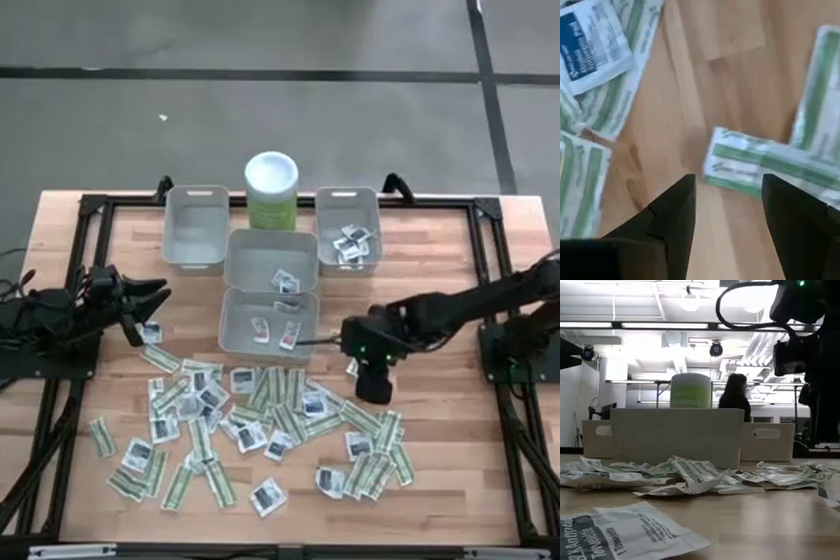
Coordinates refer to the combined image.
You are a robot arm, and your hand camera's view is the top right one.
Q: How far off is the green-white strip at (785, 166) from whoever took this picture in cm?
A: The camera is 14 centimeters from the green-white strip at (785, 166).
Q: Does the green-white strip at (785, 166) lie on the left-hand or right-hand side of the gripper?
A: The answer is right.
